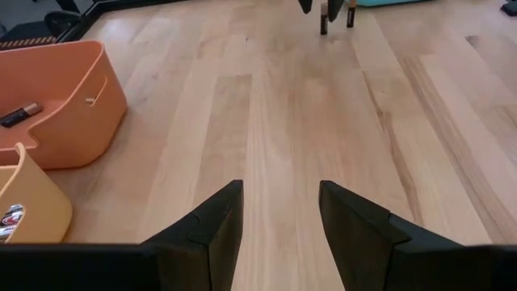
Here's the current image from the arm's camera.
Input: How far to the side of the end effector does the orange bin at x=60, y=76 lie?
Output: Left by 10.6 in.
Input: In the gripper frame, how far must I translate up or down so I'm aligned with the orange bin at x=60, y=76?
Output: Up by 1.1 in.
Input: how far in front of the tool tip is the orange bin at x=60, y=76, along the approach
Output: 9.8 in.
